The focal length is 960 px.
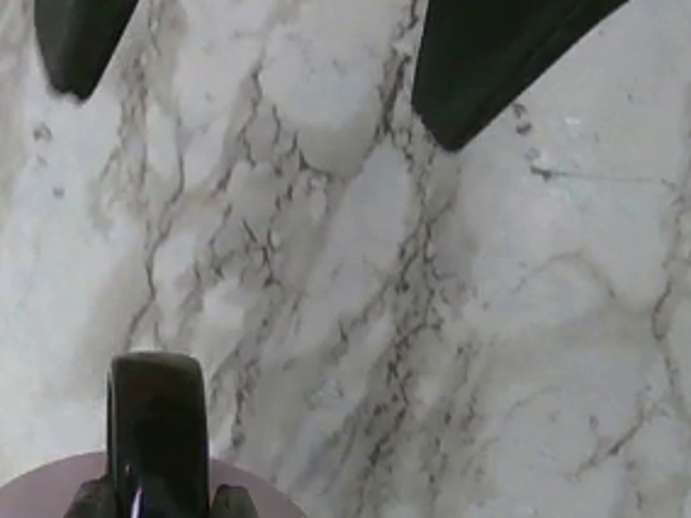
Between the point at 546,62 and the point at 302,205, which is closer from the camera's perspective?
the point at 546,62

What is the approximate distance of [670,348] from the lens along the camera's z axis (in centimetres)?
29.9

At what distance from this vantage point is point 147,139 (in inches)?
13.56

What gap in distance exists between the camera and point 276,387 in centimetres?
31.0

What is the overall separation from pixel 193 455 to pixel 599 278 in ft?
0.674

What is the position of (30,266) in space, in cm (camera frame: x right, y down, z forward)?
(-11.3, 0.2, 33.5)

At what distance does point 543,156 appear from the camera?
324 millimetres

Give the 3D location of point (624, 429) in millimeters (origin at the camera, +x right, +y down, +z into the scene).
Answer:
(82, 51, 293)

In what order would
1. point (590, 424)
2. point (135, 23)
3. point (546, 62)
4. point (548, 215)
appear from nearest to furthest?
point (546, 62)
point (590, 424)
point (548, 215)
point (135, 23)

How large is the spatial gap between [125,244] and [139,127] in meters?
0.044

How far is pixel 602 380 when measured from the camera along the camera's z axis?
0.298 m

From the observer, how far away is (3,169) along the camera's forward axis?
0.349 meters

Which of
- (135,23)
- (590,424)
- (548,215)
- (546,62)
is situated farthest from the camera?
(135,23)

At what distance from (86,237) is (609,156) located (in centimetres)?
17.7

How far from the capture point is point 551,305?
308 mm

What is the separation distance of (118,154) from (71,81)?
0.231 m

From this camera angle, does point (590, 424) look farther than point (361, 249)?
No

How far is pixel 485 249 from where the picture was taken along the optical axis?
1.037 ft

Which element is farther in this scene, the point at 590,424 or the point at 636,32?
the point at 636,32

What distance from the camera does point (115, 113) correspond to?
0.350 meters

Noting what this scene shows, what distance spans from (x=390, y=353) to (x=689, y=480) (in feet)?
0.312

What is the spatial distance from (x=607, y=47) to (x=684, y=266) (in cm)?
7.7

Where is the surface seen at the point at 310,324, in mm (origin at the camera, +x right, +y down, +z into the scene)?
(-12, 22, 315)
